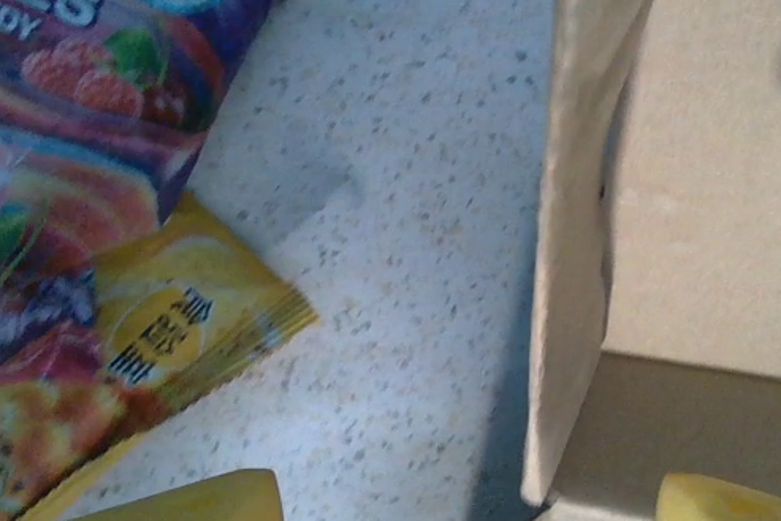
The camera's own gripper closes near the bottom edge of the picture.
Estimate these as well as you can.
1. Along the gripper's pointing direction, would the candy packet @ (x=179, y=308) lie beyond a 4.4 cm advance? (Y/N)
Y
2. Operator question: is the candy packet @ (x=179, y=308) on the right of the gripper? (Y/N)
N
